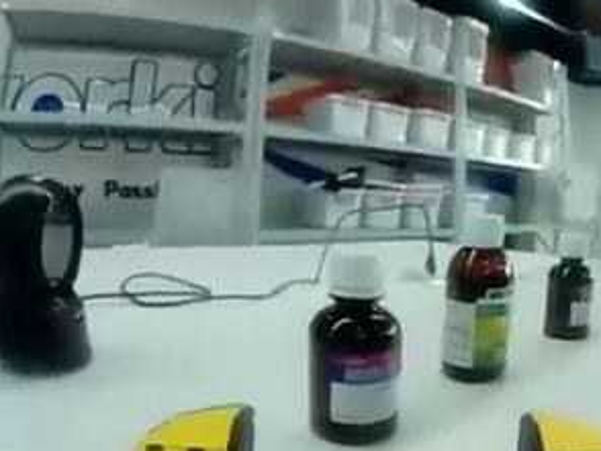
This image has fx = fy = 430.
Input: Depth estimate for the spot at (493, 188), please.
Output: Depth: 343.4 centimetres.
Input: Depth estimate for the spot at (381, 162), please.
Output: Depth: 289.5 centimetres.
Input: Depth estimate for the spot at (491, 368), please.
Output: Depth: 26.0 centimetres.
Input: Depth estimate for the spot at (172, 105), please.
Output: Depth: 256.2 centimetres.
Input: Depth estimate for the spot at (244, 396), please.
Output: Depth: 25.7 centimetres.
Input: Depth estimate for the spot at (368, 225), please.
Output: Depth: 260.4 centimetres.
